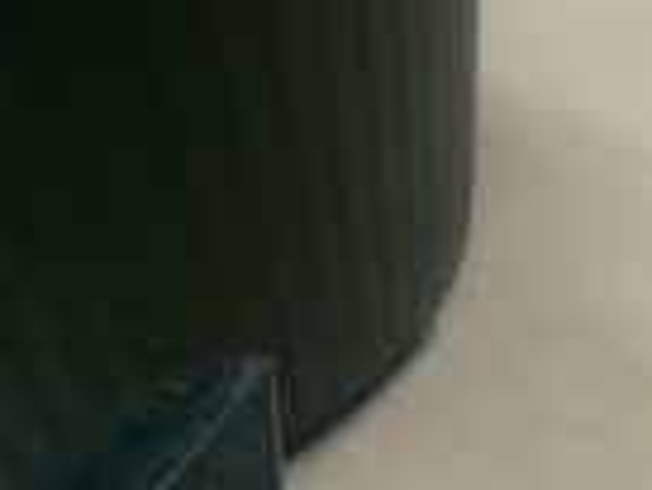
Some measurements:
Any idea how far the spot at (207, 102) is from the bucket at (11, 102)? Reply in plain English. A straight line from the spot at (207, 102) to the bucket at (11, 102) would be 0.026 meters long.
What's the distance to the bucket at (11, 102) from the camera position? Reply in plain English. Measured from the camera, the bucket at (11, 102) is 0.143 meters away.
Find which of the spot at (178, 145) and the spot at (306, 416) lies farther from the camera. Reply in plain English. For the spot at (178, 145) versus the spot at (306, 416), the deeper object is the spot at (306, 416).
